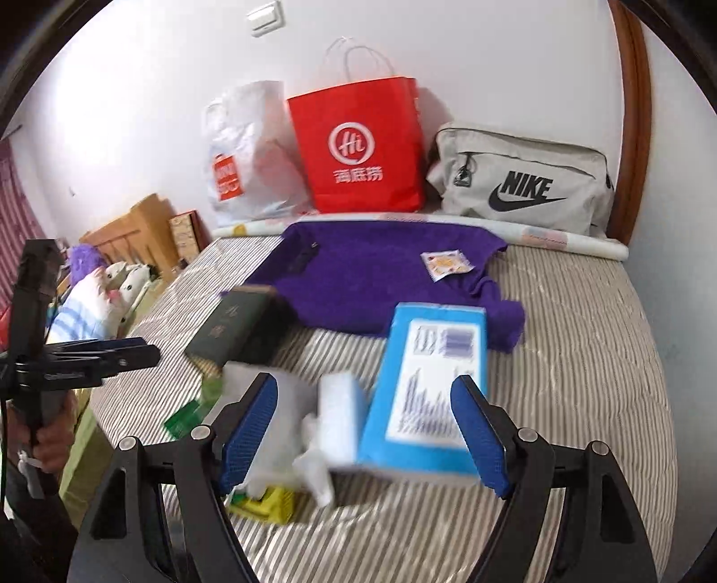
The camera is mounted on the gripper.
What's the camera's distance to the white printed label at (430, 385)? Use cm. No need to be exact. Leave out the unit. 20
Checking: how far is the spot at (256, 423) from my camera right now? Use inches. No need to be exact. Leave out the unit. 3
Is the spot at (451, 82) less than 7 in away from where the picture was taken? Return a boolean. false
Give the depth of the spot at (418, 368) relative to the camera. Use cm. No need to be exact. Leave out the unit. 21
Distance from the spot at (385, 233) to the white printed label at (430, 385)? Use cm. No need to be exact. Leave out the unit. 31
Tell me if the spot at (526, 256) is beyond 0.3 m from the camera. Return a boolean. true
